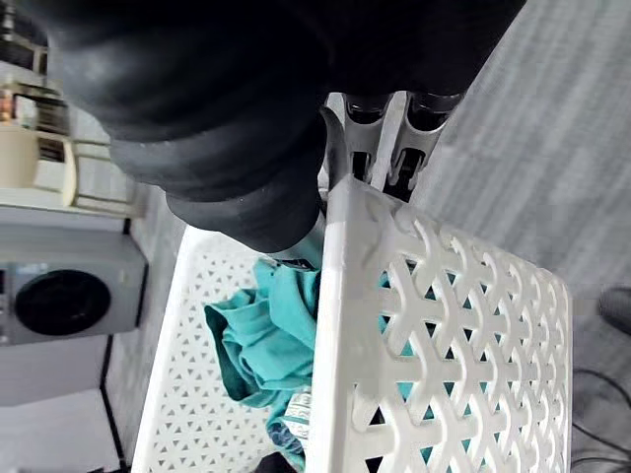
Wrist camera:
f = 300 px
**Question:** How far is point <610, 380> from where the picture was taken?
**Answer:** The camera is separated from point <610, 380> by 48.4 centimeters.

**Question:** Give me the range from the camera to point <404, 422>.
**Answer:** The distance between the camera and point <404, 422> comes out to 9.1 centimeters.

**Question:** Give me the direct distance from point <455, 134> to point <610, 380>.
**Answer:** The vector from point <455, 134> to point <610, 380> has a length of 54.7 centimeters.

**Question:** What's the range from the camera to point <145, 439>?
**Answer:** Relative to the camera, point <145, 439> sits at a depth of 22.1 centimeters.

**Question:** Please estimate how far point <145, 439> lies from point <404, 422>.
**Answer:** A string stretched from point <145, 439> to point <404, 422> would measure 21.7 centimeters.

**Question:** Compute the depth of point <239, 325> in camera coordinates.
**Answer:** Along the camera's viewing axis, point <239, 325> is 21.0 centimeters out.

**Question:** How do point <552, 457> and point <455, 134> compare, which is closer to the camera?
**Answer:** Between point <552, 457> and point <455, 134>, the one more in the foreground is point <552, 457>.

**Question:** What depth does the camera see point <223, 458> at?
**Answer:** The depth of point <223, 458> is 24.9 centimeters.

